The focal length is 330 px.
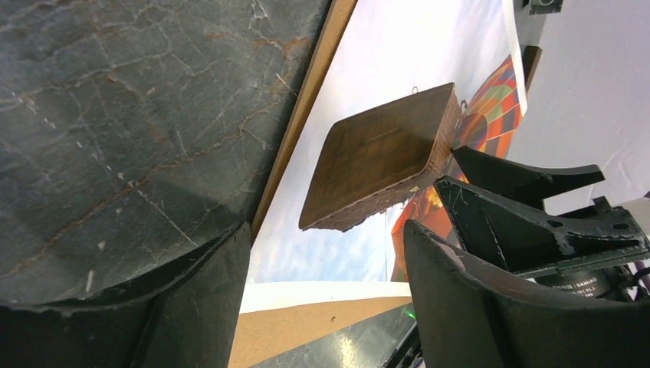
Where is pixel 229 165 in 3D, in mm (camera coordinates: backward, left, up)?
(-137, 42, 8)

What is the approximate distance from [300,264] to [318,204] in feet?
0.124

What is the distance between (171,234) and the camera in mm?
127

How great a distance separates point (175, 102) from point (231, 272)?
0.061 m

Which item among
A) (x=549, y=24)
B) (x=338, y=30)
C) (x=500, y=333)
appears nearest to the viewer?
(x=500, y=333)

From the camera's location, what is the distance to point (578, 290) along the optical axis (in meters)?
0.239

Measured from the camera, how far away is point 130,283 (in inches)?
3.15

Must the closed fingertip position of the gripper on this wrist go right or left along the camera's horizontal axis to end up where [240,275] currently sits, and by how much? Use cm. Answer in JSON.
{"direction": "left", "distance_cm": 3.3}

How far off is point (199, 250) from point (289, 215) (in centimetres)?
6.9

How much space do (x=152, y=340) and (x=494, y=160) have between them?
0.311 m

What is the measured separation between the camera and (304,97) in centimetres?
15.3

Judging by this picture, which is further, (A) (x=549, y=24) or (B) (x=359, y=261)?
(A) (x=549, y=24)

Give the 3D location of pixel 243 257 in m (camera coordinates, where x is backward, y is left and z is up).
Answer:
(-0.131, 0.034, -0.029)

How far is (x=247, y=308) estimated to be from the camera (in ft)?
0.562

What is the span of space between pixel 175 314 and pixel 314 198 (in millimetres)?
114

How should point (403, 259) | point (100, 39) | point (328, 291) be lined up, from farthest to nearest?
point (403, 259), point (328, 291), point (100, 39)

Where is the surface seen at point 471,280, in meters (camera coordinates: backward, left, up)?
(-0.080, -0.034, -0.023)

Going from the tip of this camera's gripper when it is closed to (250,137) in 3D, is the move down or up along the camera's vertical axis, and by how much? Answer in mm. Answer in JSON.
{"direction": "up", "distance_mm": 39}

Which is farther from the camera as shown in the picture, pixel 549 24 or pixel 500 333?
pixel 549 24

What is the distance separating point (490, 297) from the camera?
6.8 cm

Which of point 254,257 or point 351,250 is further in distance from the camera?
point 351,250

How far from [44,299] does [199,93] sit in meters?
0.081

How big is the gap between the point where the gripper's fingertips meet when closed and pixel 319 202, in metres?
0.039

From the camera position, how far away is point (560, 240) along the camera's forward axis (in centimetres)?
20.8

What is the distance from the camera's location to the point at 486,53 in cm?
30.2

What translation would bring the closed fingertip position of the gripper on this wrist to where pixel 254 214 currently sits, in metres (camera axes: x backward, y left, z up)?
(-0.009, 0.034, 0.005)

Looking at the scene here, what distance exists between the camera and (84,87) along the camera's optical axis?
0.091m
